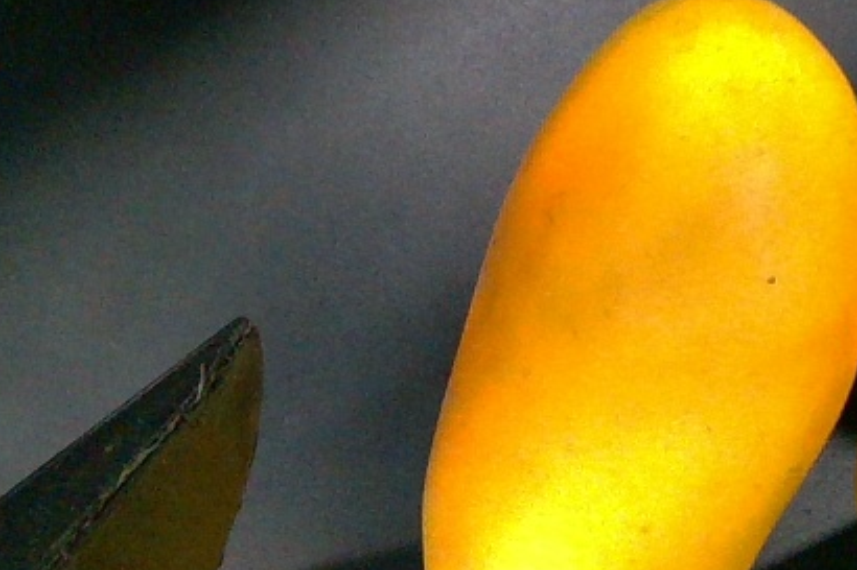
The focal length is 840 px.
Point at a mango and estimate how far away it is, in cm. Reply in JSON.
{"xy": [663, 337], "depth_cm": 10.1}
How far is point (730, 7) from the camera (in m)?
0.114
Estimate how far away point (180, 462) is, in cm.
7.9
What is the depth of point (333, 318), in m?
0.167
